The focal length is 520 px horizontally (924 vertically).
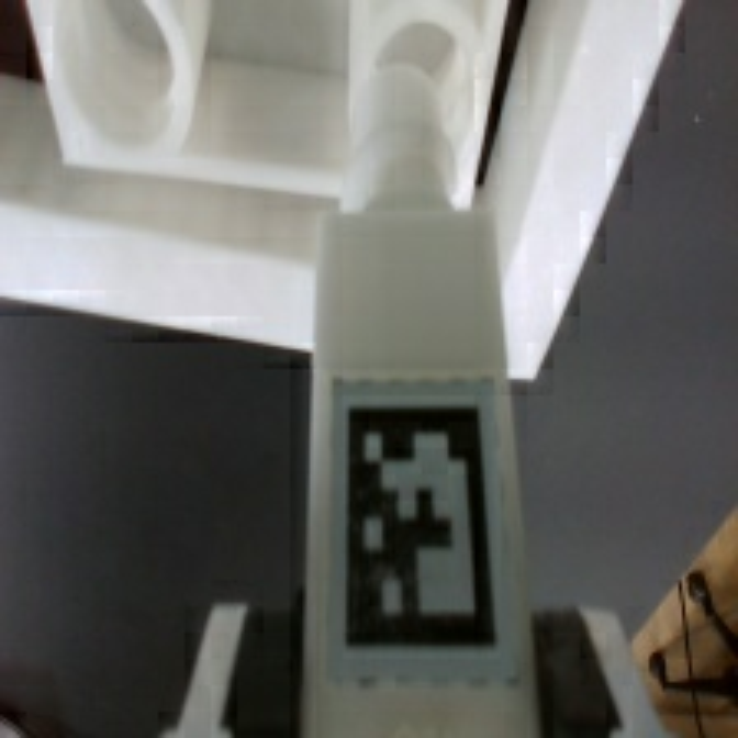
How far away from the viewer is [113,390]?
8.30 inches

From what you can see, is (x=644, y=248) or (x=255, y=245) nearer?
(x=255, y=245)

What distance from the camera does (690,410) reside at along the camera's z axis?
8.85 inches

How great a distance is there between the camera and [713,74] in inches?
6.07

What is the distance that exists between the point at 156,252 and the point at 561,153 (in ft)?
0.352

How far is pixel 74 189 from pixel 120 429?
9.8cm

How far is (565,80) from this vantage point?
0.399 ft

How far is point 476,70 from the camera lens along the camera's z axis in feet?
0.431

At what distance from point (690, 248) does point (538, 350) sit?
0.067m

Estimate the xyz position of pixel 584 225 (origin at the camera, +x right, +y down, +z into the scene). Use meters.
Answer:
(0.057, -0.021, 0.141)

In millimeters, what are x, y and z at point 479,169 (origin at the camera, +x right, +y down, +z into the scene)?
(33, -34, 164)

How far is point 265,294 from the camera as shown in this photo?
5.87 inches

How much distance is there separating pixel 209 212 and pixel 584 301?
5.28 inches

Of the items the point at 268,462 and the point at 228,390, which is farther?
the point at 268,462

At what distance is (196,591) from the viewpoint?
28.6cm

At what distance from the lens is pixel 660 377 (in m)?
0.214

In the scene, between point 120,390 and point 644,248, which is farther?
point 120,390

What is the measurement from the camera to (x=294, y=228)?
0.482 ft

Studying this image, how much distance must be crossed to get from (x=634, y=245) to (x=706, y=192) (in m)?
0.023

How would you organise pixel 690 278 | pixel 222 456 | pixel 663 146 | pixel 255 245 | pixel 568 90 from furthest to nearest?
1. pixel 222 456
2. pixel 690 278
3. pixel 663 146
4. pixel 255 245
5. pixel 568 90

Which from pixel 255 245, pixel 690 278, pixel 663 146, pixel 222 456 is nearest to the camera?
pixel 255 245

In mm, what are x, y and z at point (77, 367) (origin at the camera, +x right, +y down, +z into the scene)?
(-116, 1, 205)

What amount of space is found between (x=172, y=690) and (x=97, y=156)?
268mm
